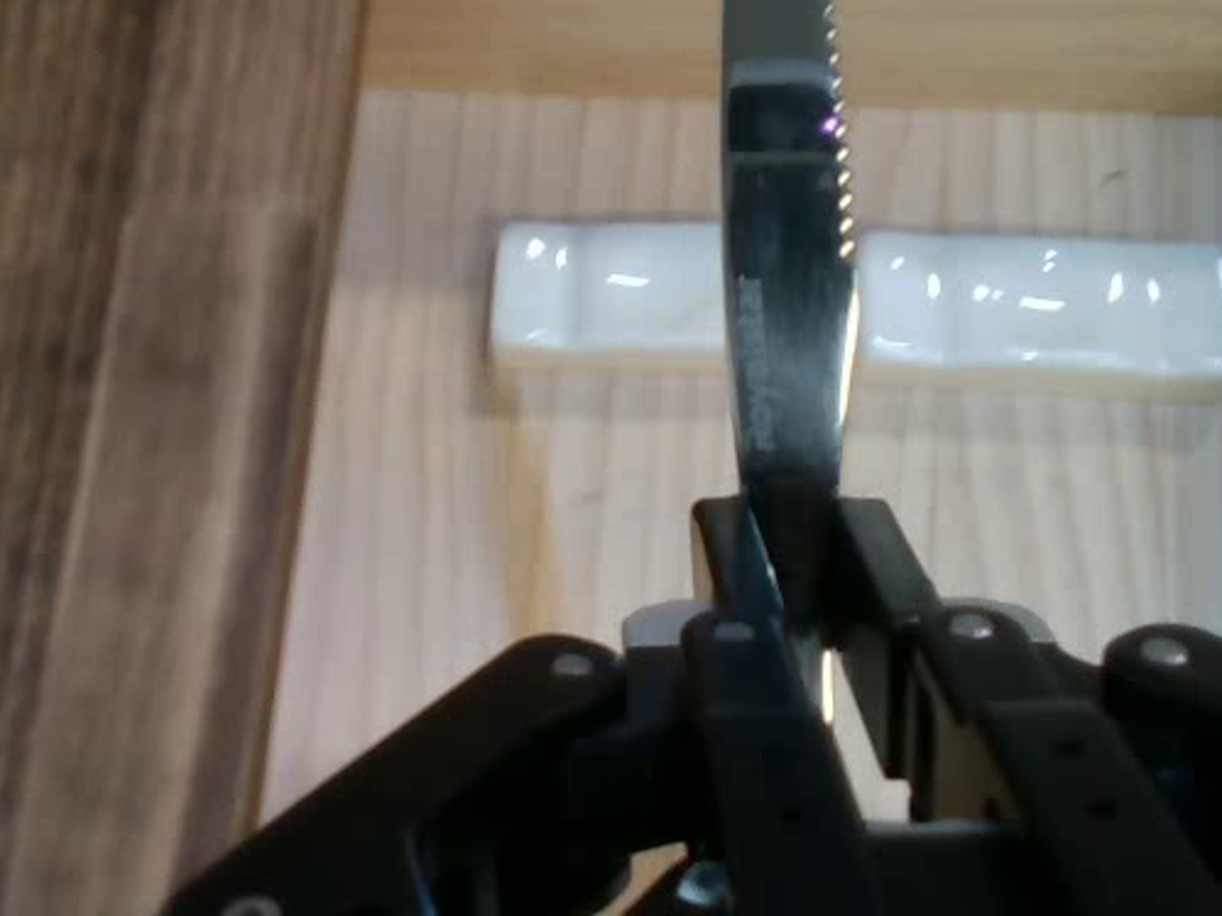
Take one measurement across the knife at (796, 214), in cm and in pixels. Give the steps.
Actual size ≈ 1.3 cm
Opposite edges: (725, 217), (847, 212)
Size in pixels = √((847 - 725)² + (217 - 212)²) = 122 px
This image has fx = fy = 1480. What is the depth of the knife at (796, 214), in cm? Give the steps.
Distance from the camera = focal length · actual size / size in pixels = 1480 · 1.3 / 122 = 15.8 cm
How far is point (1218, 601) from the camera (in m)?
0.419
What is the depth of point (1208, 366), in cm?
42.0
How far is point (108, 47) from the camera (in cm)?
37.6
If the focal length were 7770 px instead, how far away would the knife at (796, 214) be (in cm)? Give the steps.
Distance from the camera = focal length · actual size / size in pixels = 7770 · 1.3 / 122 = 82.8 cm
